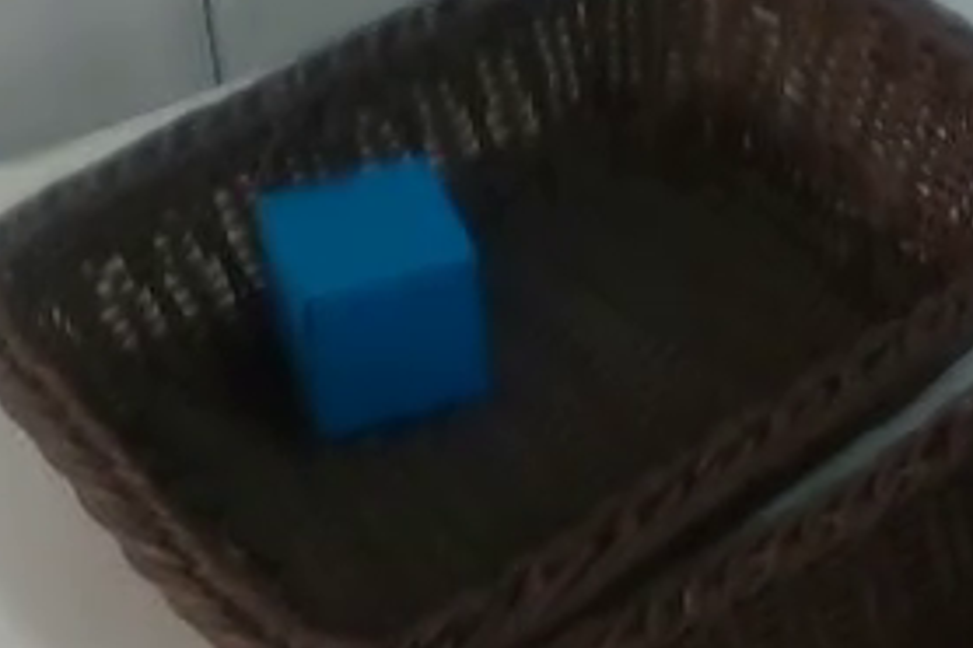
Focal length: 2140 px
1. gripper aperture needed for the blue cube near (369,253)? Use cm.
5.5
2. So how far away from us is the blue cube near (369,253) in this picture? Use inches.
22.4
